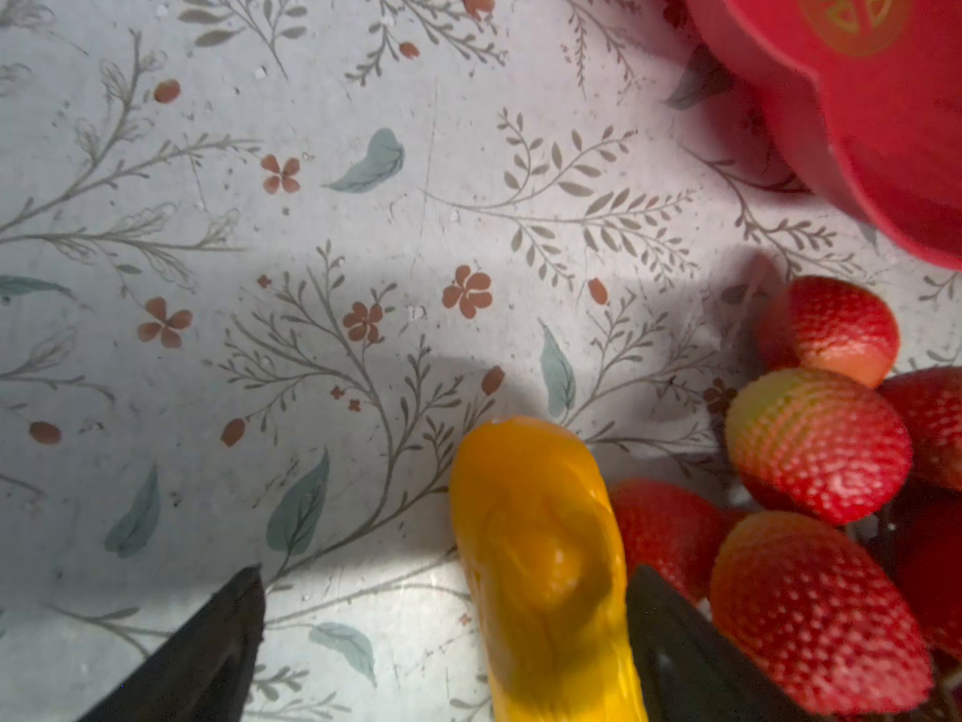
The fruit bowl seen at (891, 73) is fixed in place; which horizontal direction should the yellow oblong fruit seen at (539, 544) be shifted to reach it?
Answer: right
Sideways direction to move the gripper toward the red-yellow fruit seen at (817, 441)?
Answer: right
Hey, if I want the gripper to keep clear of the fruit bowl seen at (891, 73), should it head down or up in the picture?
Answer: down
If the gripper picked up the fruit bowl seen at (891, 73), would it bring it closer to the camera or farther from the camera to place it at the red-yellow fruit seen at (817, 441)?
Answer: closer
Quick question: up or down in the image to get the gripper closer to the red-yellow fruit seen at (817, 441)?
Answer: up
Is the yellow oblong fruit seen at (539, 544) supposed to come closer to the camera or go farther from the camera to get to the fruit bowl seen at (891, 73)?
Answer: farther
